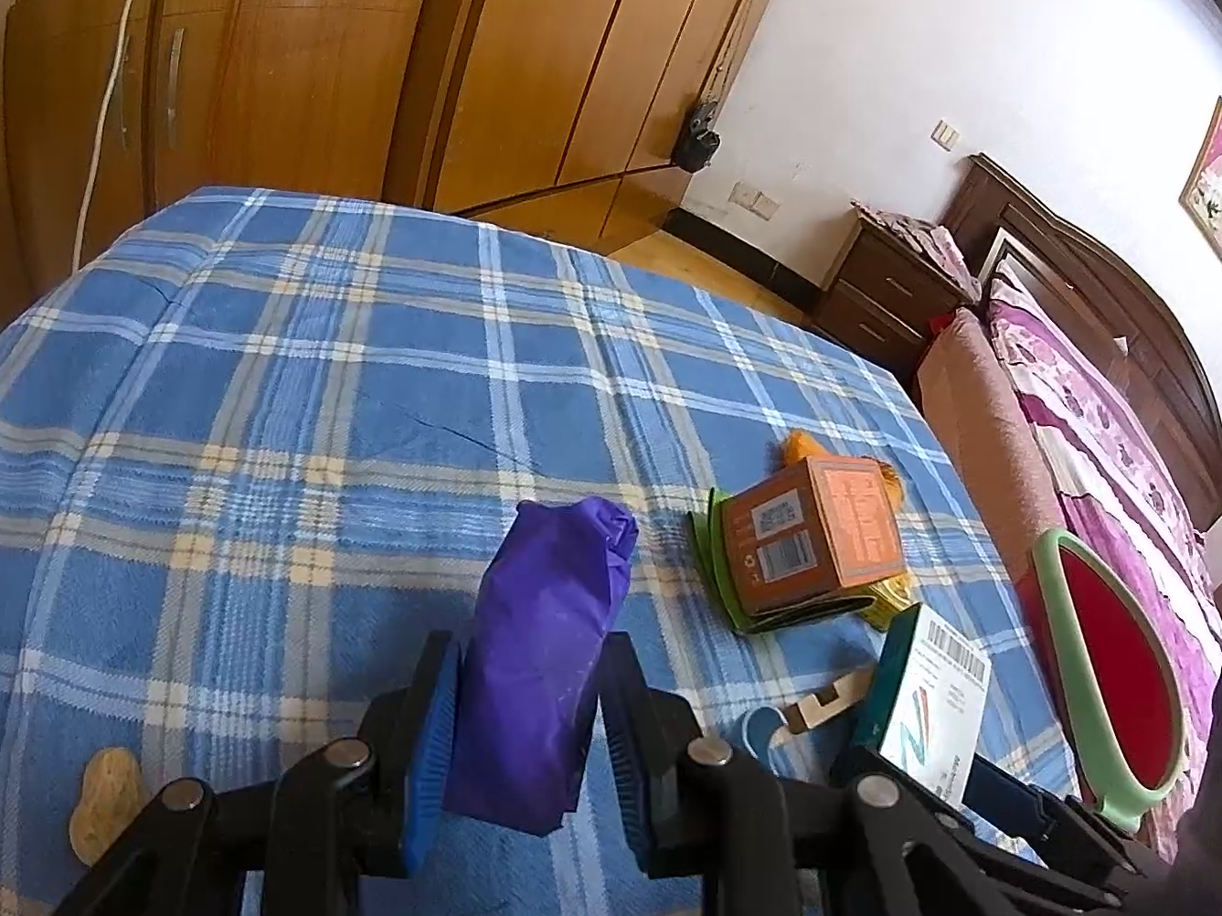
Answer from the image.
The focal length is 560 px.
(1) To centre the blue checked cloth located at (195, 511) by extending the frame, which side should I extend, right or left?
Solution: left
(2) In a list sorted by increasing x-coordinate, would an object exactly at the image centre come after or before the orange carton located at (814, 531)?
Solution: before
